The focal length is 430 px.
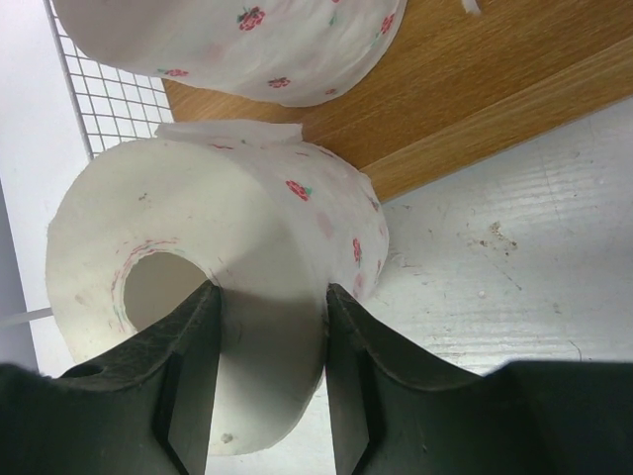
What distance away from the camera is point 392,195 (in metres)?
0.217

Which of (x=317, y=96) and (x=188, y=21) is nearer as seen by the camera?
(x=188, y=21)

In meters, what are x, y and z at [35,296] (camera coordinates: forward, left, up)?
(0.469, 0.326, -0.068)

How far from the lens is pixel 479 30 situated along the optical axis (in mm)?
188

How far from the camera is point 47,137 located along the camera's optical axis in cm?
41.1

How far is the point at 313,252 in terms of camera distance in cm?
12.8

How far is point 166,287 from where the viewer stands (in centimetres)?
14.0

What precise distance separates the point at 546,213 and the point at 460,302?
0.057 m

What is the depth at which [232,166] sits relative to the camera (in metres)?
0.125

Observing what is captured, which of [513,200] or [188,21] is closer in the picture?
[188,21]

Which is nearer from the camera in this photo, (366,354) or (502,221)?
(366,354)

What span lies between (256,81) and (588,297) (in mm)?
167

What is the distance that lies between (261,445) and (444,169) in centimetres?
14.1

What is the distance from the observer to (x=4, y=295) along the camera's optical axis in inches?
19.78

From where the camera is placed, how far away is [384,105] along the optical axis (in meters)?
0.214

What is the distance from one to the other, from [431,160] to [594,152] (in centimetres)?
6.4

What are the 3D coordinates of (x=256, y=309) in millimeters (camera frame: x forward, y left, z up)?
(130, 18, -22)
